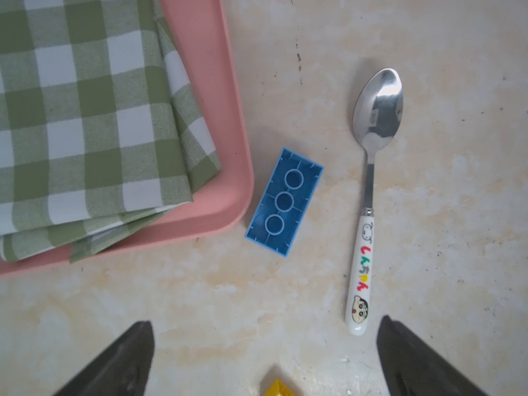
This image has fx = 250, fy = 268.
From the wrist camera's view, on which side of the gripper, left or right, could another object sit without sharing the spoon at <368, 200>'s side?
left
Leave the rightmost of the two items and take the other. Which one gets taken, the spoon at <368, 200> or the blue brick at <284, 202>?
the blue brick
